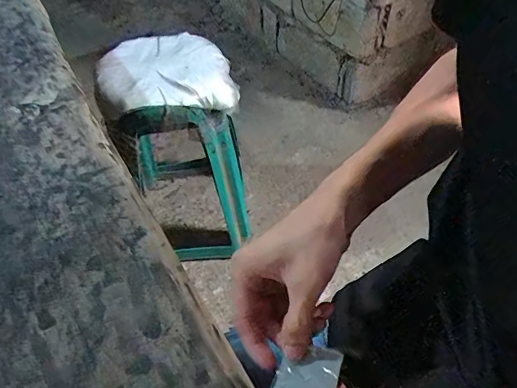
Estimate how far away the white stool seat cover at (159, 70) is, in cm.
98.4
